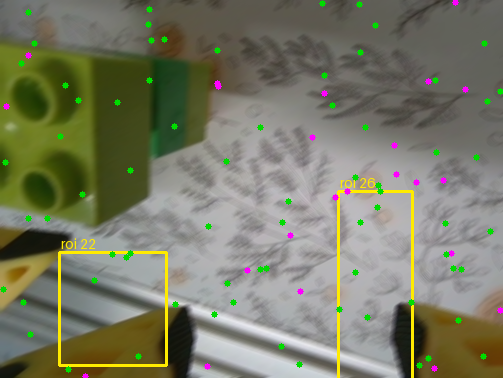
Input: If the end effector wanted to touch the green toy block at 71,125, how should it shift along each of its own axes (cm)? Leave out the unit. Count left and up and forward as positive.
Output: 5.8, 4.8, 2.0
